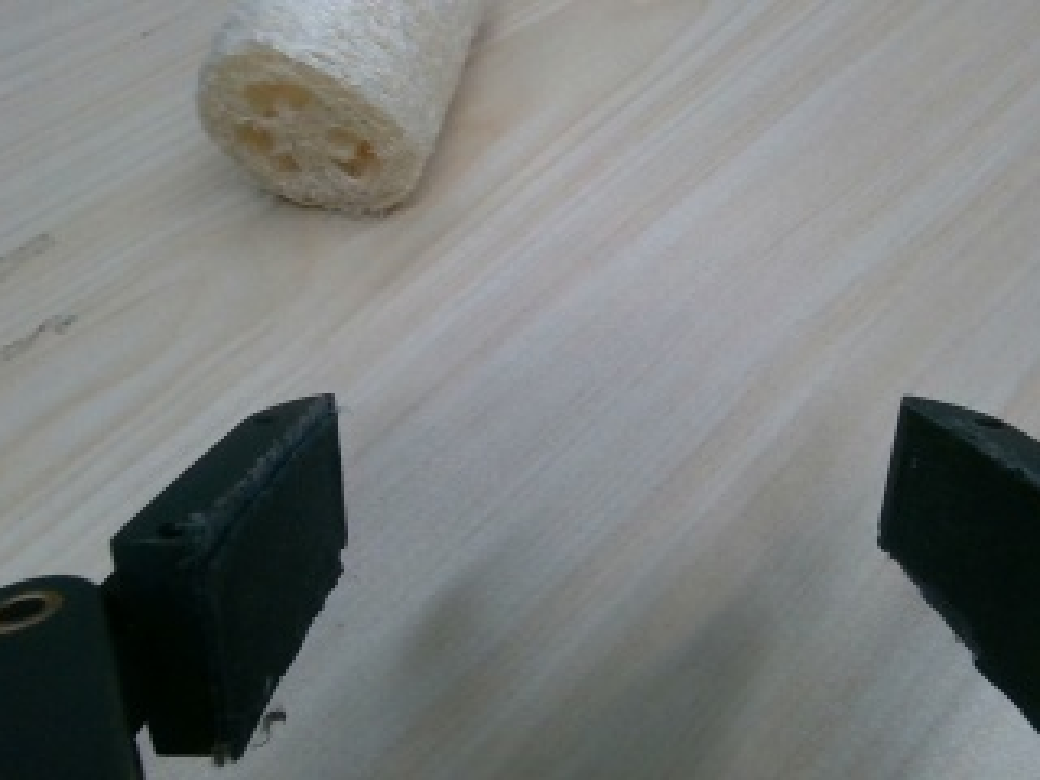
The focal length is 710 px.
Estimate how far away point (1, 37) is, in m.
0.21
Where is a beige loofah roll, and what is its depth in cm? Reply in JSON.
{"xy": [329, 73], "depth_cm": 13.1}
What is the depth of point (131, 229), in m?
0.17
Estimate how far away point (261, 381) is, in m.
0.15
